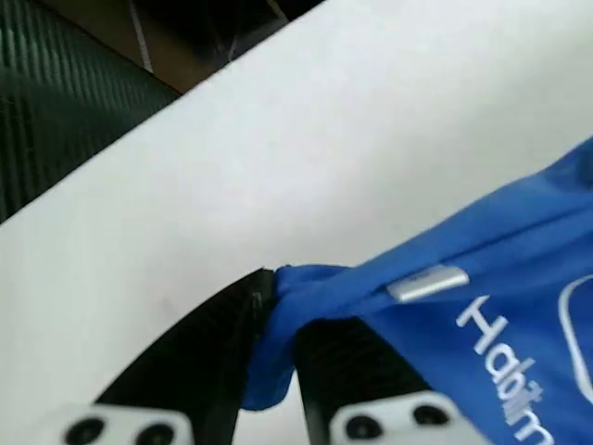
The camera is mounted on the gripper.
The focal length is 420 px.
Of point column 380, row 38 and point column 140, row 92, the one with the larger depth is point column 140, row 92.
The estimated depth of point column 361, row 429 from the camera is 76 mm.
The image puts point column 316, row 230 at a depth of 290 mm.
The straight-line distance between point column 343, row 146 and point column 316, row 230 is 62 mm.
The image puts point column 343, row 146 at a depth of 294 mm.
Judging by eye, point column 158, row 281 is 341 mm from the camera.
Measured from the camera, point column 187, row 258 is 333 mm away.
